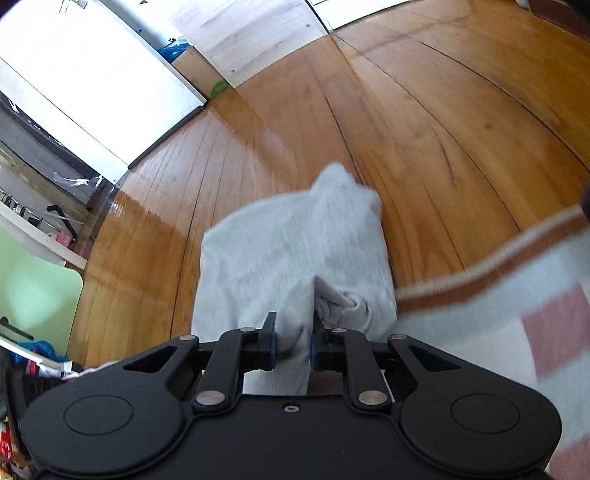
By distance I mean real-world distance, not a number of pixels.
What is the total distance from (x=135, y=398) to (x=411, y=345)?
8.6 centimetres

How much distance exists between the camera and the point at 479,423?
0.040 meters

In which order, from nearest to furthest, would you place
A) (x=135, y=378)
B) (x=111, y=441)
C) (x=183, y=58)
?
(x=111, y=441) < (x=135, y=378) < (x=183, y=58)

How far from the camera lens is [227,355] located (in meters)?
0.080

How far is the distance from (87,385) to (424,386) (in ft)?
0.276

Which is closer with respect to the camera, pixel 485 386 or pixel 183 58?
pixel 485 386

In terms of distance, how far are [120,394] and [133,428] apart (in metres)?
0.012

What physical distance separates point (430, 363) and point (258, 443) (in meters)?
0.063

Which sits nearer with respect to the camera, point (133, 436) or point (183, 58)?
point (133, 436)

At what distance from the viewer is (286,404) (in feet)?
0.187

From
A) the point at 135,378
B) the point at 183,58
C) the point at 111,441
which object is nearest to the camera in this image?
the point at 111,441

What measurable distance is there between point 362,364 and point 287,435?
3.7 cm

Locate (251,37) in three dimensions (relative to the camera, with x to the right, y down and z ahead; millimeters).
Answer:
(-134, -843, 770)

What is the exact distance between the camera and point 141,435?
4.0 cm

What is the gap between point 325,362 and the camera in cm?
9.7

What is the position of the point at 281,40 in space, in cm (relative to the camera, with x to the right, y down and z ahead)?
(-2.1, -83.3, 79.0)

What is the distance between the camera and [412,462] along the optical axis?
1.42 inches

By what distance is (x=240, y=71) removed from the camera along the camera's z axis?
89.6cm

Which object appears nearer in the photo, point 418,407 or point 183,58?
point 418,407

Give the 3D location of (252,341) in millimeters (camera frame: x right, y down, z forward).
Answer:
(-13, 30, 101)

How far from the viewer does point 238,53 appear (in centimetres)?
83.0

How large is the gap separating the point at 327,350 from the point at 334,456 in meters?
0.056

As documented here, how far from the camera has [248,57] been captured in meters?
0.848
